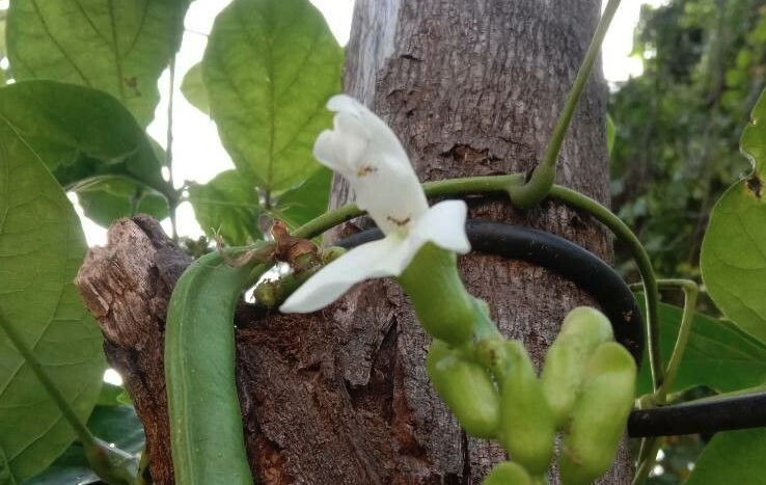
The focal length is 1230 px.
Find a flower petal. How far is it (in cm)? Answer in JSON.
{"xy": [352, 272], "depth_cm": 19.2}
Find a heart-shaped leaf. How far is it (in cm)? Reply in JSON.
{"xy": [227, 208], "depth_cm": 43.6}
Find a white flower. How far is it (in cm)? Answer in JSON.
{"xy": [383, 205], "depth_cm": 21.4}
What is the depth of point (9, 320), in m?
0.304
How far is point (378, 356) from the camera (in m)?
0.267
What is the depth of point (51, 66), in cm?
38.1
